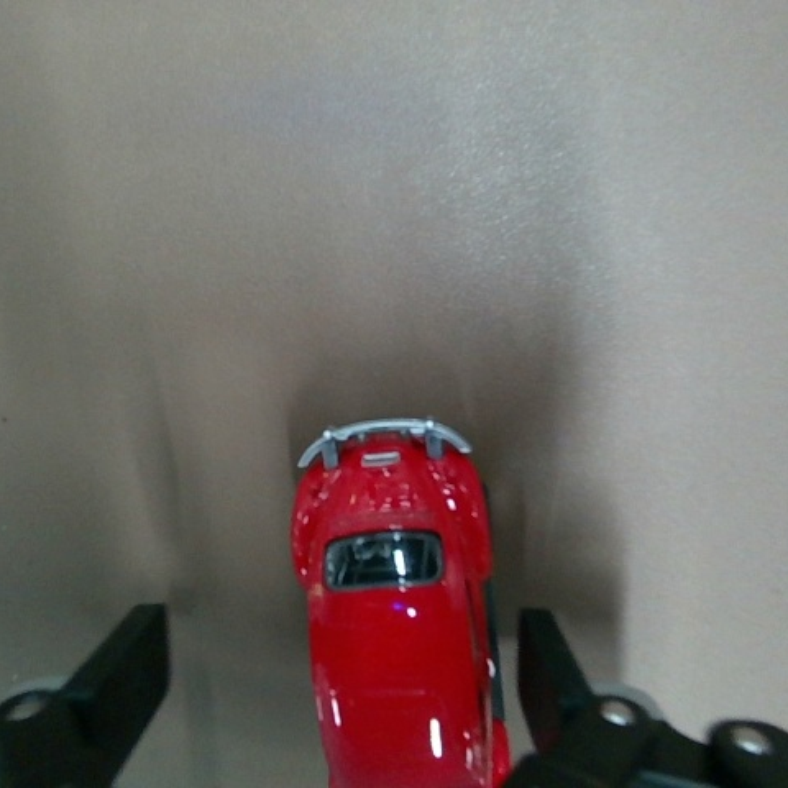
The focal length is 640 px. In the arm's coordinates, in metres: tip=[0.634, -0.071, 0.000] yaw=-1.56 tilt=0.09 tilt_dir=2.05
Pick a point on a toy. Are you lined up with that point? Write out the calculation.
Toy: at (396, 657)
Where the gripper would land: (349, 627)
Error right in the image ≈ 0.014 m
Error up in the image ≈ 0.017 m (measured parallel to the ground, though from here the point appears below the landing spot)
Image right, in the arm's axes = (cos(yaw), sin(yaw)) = (cos(-1.56), sin(-1.56)) = (0.011, -1.000)
Image up, in the arm's axes = (-sin(yaw), cos(yaw)) = (1.000, 0.011)
Move = error right × image right + error up × image up = 0.014 × (0.011, -1.000) + 0.017 × (1.000, 0.011) = (0.017, -0.014) m
Goal = tip + move = (0.634, -0.071) + (0.017, -0.014) = (0.651, -0.085) m
Distance to move = √(0.017² + (-0.014)²) = 0.022 m
Lined up (within 0.02 m)? 0.022 ≥ 0.02, so no
